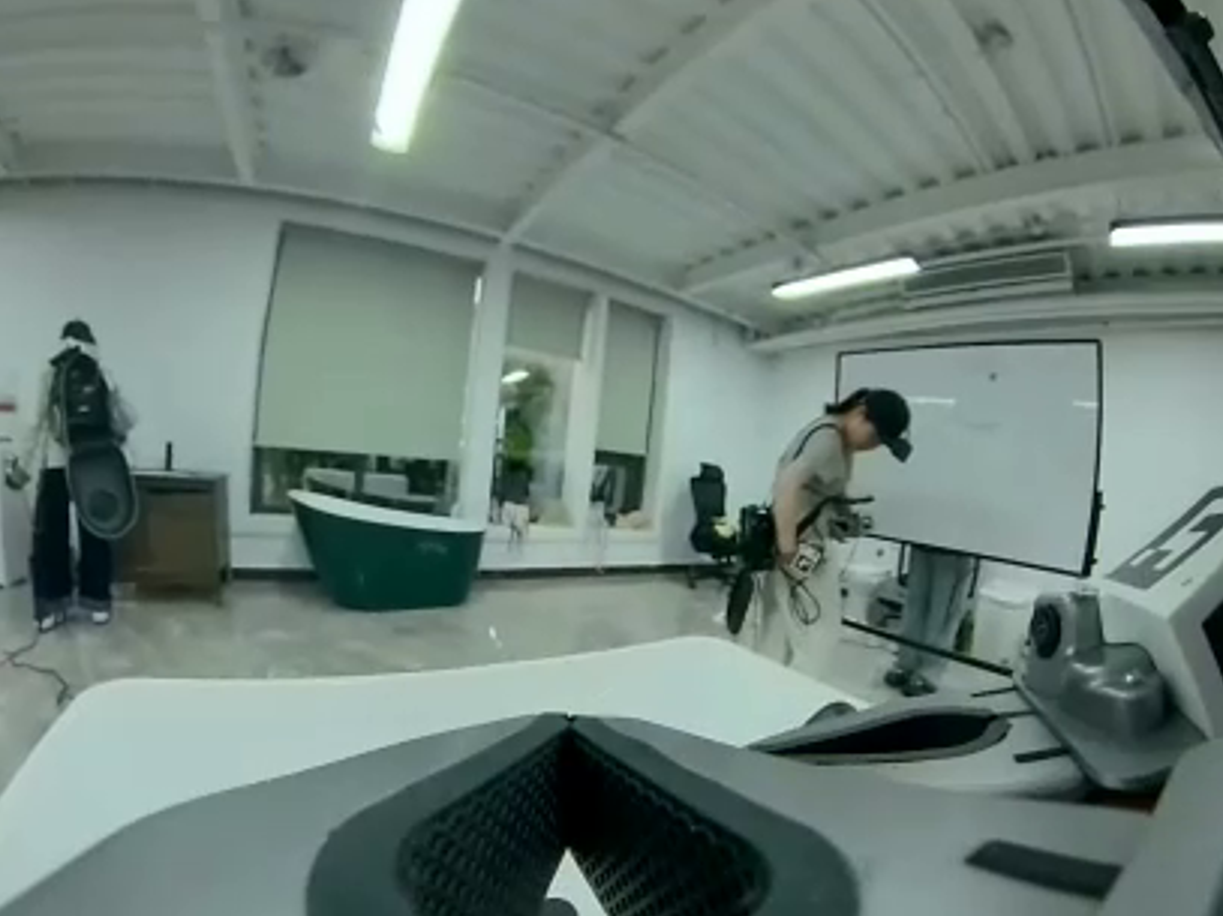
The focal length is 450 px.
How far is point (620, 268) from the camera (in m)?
3.668
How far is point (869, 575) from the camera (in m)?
3.205
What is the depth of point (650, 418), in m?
4.375
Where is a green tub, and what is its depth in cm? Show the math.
Position in the image: (392, 545)
Edges: (304, 545), (477, 567)
Apparent span = sqrt((477 - 304)**2 + (567 - 545)**2) = 174 px
Actual span ~ 107.4 cm
Distance = focal length * actual span / apparent span = 450 * 107.4 / 174 = 277.8 cm
